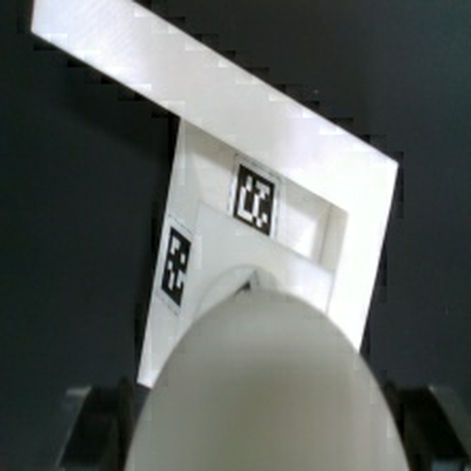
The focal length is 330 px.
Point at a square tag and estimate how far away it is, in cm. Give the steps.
Position in the image: (253, 190)
Endpoints: (232, 193), (278, 199)
Size in pixels = sqrt((278 - 232)^2 + (199 - 193)^2) = 46 px
Real size: about 2.5 cm
Depth = focal length * real size / size in pixels = 330 * 2.5 / 46 = 17.9 cm
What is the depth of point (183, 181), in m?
0.171
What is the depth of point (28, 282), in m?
0.184
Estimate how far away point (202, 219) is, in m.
0.125
